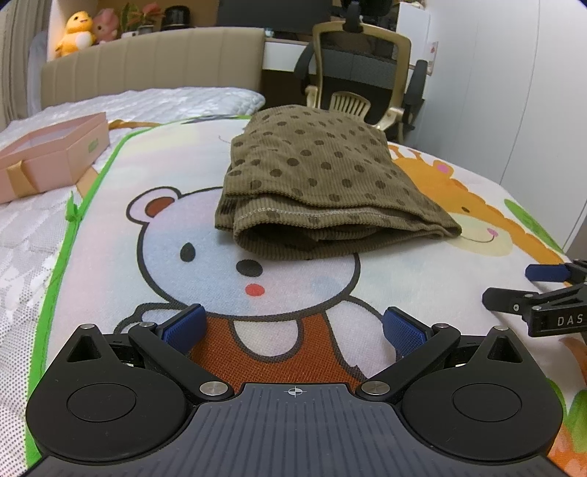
Operator: From where this photo was taken, how far away is point (285, 330), in centimetres?
Robot: about 16.0 centimeters
Operator: I'm trying to figure out if point (102, 297) or point (213, 181) is closer to the camera. Which?
Robot: point (102, 297)
Operator: distance camera point (243, 230)
I need it in centimetres.
Robot: about 20.2 centimeters
Operator: Which is at less depth: point (73, 217) or point (336, 378)?
Robot: point (336, 378)
Operator: Point (98, 57) is how far from the camera, in centimetres?
Robot: about 95.1 centimeters
Operator: Give the 3D distance separating point (285, 330) and point (336, 378). I need it in centimetres.
Robot: about 4.3 centimeters
